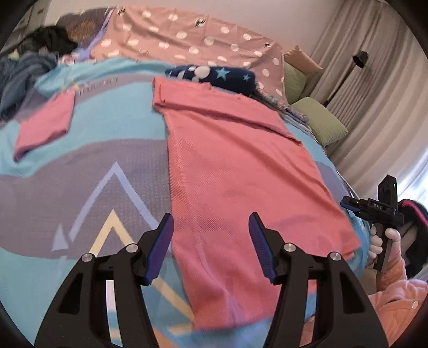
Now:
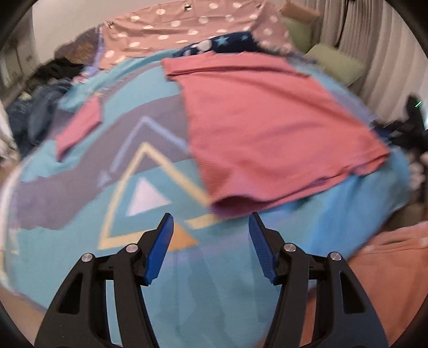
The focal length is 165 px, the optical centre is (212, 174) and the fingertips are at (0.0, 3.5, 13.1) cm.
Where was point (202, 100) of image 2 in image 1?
[189, 161]
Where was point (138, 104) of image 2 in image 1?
[113, 135]
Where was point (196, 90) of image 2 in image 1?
[184, 141]
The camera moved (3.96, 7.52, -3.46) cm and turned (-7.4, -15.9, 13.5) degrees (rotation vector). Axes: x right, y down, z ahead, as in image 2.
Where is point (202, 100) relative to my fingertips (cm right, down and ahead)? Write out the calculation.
Match in image 1: (189, 161)
Lens distortion: too large to triangulate
Estimated depth: about 23.2 cm
Right of the camera: about -1.5 cm
Down from the camera: about -11.1 cm
From the fingertips = (right, down, depth) - fingertips = (-1.5, -11.1, 23.2) - (0.0, 3.5, 13.1) = (-1.5, -14.6, 10.1) cm
Between the fingers? no
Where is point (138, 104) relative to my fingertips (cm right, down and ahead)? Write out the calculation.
Match in image 1: (113, 135)
Lens distortion: too large to triangulate
Estimated depth: about 27.1 cm
Right of the camera: about -14.1 cm
Down from the camera: about -13.3 cm
From the fingertips = (right, down, depth) - fingertips = (-14.1, -13.3, 27.1) - (0.0, 3.5, 13.1) = (-14.1, -16.8, 14.0) cm
Between the fingers? no
